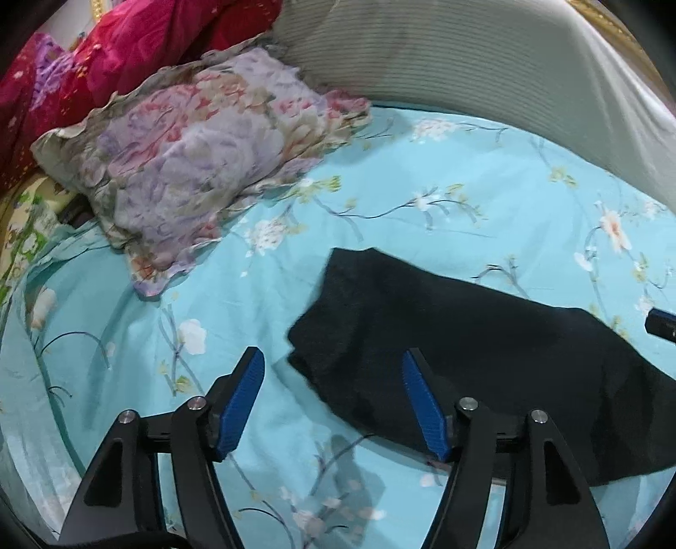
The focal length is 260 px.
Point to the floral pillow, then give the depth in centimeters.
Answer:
(203, 165), 25.5 centimeters

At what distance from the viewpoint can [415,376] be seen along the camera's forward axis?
96 mm

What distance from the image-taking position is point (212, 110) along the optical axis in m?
0.254

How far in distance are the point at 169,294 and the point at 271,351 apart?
139mm

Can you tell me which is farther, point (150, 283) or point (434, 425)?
point (150, 283)

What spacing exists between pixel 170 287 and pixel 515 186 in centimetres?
48.2

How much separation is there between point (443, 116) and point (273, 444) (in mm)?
525

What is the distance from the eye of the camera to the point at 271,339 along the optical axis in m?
0.215

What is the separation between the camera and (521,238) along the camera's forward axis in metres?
0.260

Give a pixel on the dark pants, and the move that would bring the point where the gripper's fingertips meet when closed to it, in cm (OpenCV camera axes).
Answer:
[485,338], offset (12.7, 1.3, 5.6)

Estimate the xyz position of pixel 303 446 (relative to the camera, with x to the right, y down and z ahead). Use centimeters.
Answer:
(-2.2, 12.3, 16.5)

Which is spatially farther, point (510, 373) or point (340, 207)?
point (340, 207)

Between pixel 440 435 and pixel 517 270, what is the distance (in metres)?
0.249

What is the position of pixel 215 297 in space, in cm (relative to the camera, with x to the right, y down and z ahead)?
(-11.7, 1.6, 23.8)

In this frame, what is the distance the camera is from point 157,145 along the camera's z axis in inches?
8.57

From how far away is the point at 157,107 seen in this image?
0.206 m

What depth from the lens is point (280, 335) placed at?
0.218 metres

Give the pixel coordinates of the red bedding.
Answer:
(105,46)

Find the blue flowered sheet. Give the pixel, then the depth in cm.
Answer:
(380, 202), 30.0 cm

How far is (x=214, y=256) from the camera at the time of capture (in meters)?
0.265

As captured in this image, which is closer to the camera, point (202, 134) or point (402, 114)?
point (202, 134)
